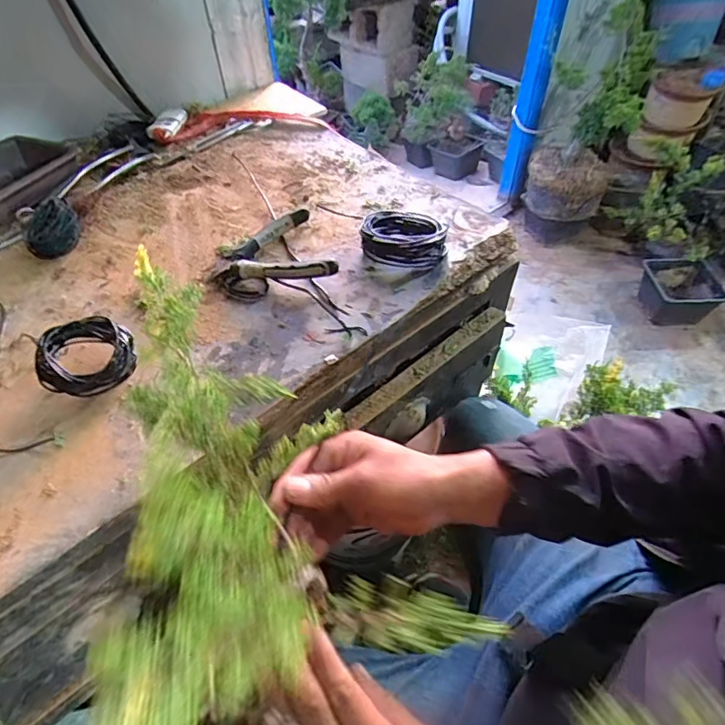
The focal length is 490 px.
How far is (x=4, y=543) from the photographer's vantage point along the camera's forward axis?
1.206 ft

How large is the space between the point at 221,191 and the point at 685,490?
0.608 metres

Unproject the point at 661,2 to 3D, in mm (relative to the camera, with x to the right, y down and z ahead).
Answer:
(723, -873, 1192)

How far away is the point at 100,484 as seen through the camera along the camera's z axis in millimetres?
391

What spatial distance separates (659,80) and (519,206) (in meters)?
0.498

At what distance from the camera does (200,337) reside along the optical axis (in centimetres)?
48.8

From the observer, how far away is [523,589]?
0.505 metres

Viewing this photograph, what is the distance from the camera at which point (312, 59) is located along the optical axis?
6.696 ft

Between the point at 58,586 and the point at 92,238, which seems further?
the point at 92,238

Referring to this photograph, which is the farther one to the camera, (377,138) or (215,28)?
(377,138)

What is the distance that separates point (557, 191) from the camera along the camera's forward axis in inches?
56.21

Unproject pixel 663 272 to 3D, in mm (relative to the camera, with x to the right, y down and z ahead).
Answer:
(855, -257, 1398)

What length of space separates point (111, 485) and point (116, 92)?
63.5 cm

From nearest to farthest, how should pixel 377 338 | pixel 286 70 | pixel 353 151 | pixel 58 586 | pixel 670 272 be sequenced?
pixel 58 586
pixel 377 338
pixel 353 151
pixel 670 272
pixel 286 70

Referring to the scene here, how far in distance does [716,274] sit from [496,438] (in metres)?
1.145

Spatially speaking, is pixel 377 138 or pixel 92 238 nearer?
pixel 92 238

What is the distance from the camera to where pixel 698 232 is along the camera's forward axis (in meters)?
1.418

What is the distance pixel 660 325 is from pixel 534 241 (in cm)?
45.2

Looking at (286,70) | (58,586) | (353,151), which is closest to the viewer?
(58,586)

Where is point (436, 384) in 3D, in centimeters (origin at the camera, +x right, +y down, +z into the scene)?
(8.7, 2.6, 58.0)

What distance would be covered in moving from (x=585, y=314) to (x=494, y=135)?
0.932 metres

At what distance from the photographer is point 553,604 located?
47.8cm

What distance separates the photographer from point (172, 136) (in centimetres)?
74.0
